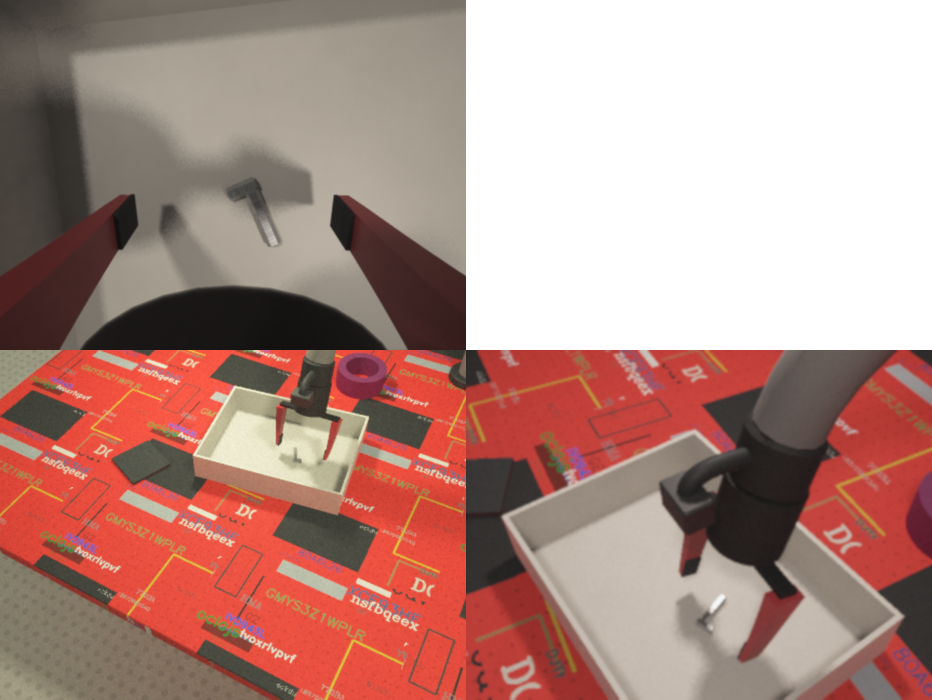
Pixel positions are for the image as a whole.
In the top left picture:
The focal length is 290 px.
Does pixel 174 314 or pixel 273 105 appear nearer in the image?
pixel 174 314

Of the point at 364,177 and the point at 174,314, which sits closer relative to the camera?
the point at 174,314

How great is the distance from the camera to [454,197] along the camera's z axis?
166mm

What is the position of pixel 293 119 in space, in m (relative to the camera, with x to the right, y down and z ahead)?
(0.035, -0.032, 0.166)

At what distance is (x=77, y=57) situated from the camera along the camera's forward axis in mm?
167

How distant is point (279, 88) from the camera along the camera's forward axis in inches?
6.49

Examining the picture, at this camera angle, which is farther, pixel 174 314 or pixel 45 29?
pixel 45 29

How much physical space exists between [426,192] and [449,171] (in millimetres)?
17

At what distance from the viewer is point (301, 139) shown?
6.55 inches

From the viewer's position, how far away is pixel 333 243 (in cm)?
16.9

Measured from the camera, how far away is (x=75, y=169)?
170mm

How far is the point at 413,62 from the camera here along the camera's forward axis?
162 millimetres

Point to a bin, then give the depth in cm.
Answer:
[226, 122], 16.7 cm

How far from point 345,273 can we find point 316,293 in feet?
0.07

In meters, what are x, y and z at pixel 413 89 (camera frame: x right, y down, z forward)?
(0.102, -0.048, 0.163)

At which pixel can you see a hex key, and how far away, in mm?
[256,207], 162 mm

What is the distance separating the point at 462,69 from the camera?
0.532 ft

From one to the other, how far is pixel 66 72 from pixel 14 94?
0.03 metres
